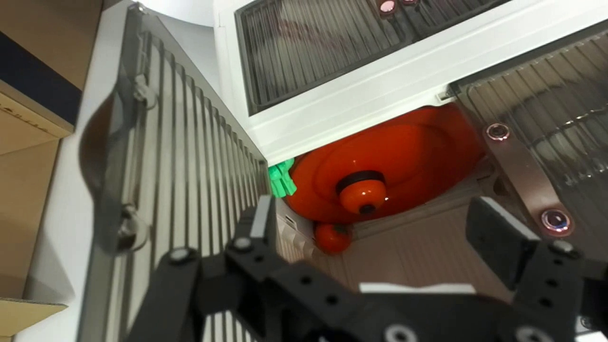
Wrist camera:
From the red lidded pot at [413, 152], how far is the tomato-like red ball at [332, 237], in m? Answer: 0.189 m
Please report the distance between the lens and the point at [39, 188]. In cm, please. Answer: 96.2 cm
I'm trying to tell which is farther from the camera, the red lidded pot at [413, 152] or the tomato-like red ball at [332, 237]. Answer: the tomato-like red ball
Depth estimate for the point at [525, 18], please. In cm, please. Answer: 31.4 cm
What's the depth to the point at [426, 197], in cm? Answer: 56.1 cm
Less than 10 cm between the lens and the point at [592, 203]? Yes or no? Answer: no
